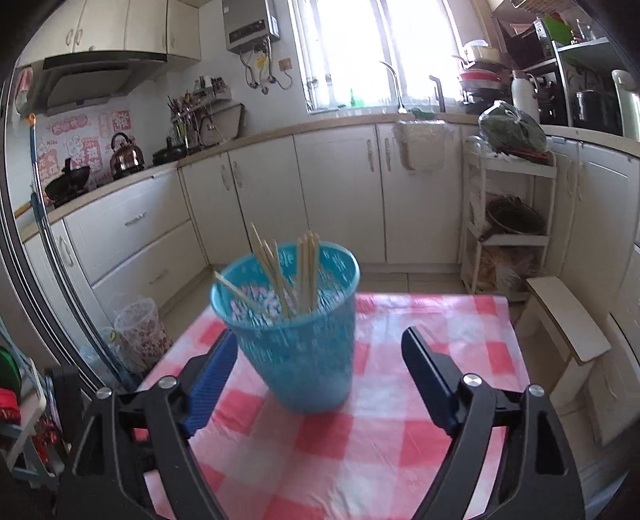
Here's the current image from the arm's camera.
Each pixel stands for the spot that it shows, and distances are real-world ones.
- What distance is there between point x=332, y=58 and point x=235, y=88? Roughly is fine.
- ~71 cm
- For my depth test, please say which of point x=332, y=391 and point x=392, y=283 is the farther object.
- point x=392, y=283
- depth of point x=163, y=187
Roughly is fine.
- ~111 cm
